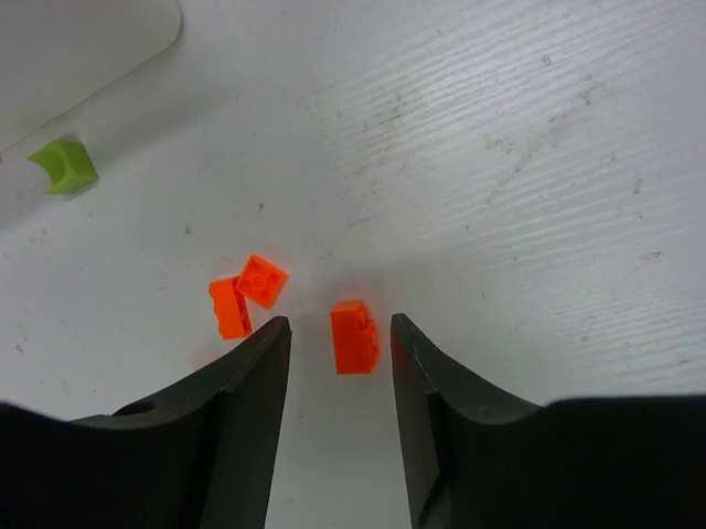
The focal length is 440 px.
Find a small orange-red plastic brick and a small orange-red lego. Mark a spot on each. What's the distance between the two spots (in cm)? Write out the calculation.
Small orange-red plastic brick: pixel (260, 281), depth ≈ 17.0 cm
Small orange-red lego: pixel (356, 349), depth ≈ 15.6 cm
Offset across the image ≈ 4.4 cm
Depth offset = 17.0 - 15.6 = 1.4 cm
Total distance = √(offset across the image² + depth offset²) = √(4.4² + 1.4²) = 4.6 cm
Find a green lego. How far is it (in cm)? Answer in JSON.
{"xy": [64, 160], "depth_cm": 16.5}
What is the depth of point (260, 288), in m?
0.170
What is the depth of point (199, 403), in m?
0.075
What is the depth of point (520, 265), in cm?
15.6
